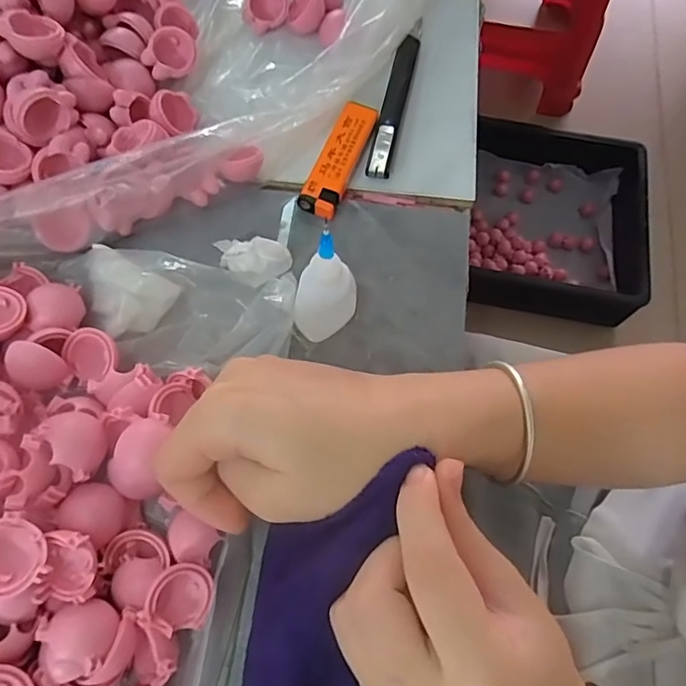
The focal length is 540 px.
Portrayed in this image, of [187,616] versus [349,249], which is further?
[349,249]

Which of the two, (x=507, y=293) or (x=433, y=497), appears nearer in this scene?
(x=433, y=497)

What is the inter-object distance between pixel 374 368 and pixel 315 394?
0.302ft

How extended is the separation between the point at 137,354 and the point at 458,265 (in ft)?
0.63

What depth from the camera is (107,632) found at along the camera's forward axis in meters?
0.23

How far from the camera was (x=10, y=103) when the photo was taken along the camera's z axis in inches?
11.69

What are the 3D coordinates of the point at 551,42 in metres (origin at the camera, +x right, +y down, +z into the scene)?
(0.459, -0.663, 1.200)

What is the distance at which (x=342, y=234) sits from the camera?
0.33 metres

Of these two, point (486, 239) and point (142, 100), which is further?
point (486, 239)

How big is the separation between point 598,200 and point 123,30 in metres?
1.17

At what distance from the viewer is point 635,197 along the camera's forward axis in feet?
3.77

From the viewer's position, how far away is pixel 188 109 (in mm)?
341

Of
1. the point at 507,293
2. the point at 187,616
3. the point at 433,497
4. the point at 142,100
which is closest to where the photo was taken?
the point at 433,497

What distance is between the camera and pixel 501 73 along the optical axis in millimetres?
1271

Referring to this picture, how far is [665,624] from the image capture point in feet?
1.12

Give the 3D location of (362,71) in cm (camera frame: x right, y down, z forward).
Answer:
(1.2, -17.0, 34.2)

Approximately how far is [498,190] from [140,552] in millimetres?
1176

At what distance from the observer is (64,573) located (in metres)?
0.23

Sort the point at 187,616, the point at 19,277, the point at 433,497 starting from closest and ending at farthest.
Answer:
the point at 433,497 < the point at 187,616 < the point at 19,277

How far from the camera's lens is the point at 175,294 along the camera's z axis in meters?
0.30

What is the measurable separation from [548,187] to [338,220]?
1.08 m

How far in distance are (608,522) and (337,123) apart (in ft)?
1.08

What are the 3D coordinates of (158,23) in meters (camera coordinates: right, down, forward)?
(-0.119, -0.207, 0.352)
